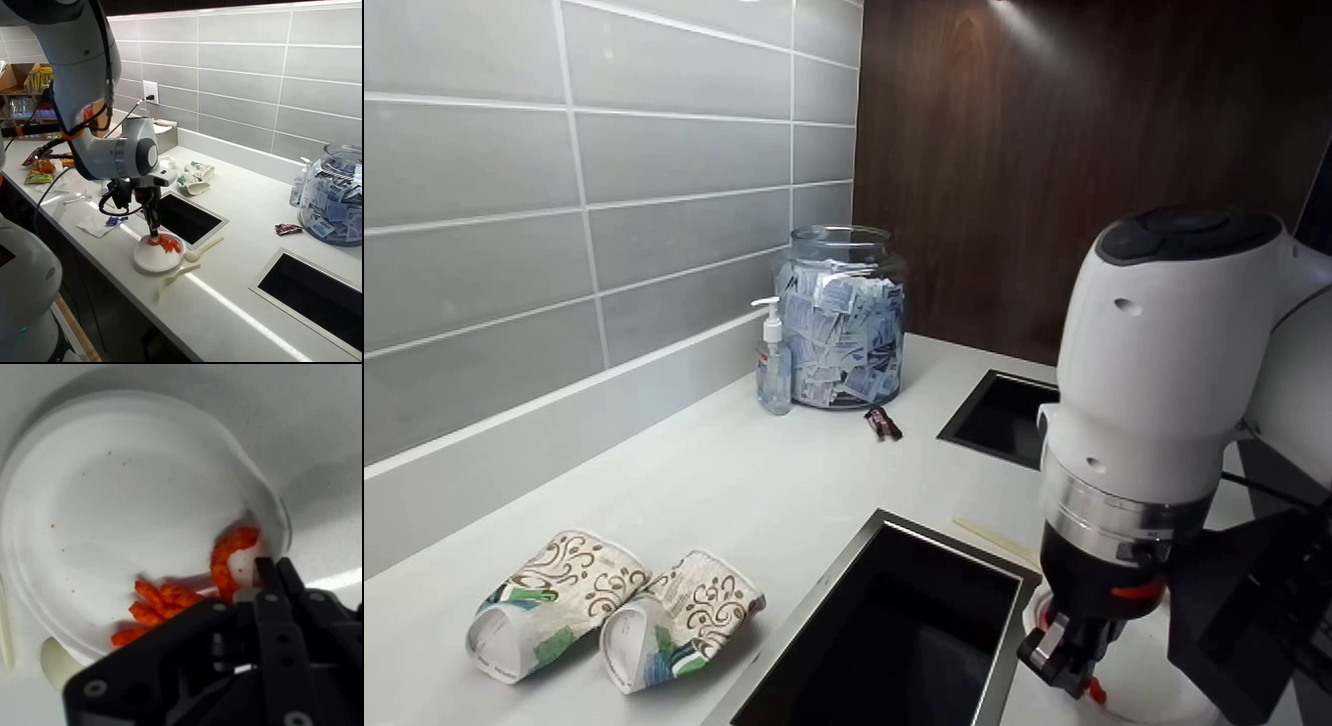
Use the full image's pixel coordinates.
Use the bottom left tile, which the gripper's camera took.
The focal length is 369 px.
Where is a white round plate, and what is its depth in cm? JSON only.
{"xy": [131, 505], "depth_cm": 17.5}
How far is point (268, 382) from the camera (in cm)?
15.5
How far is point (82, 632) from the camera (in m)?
0.206
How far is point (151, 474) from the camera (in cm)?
16.8
